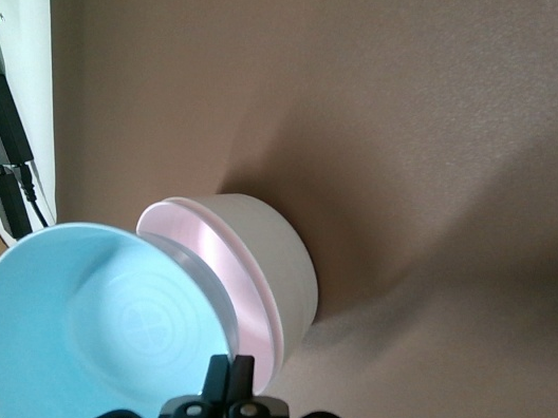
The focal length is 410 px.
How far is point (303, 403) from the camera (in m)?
0.287
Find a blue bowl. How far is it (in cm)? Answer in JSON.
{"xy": [90, 330], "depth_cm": 20.0}
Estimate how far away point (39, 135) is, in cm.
48.3
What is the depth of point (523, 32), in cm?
12.9
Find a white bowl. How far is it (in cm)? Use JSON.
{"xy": [285, 260], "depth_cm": 20.7}
